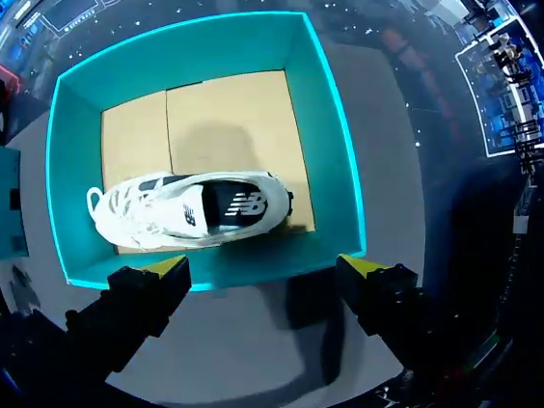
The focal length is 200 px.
Need the farther of the white shoe seen at [192, 212] and the point at [310, 96] from the camera.
the point at [310, 96]
Need the farther of the point at [388, 75] and the point at [203, 57] from the camera.
the point at [388, 75]
Need the farther of the point at [258, 356] and the point at [235, 58] from the camera.
the point at [258, 356]
Camera-to-point at [266, 262] range?
0.22 m
Estimate the camera's range to the point at [195, 180].
0.20 m
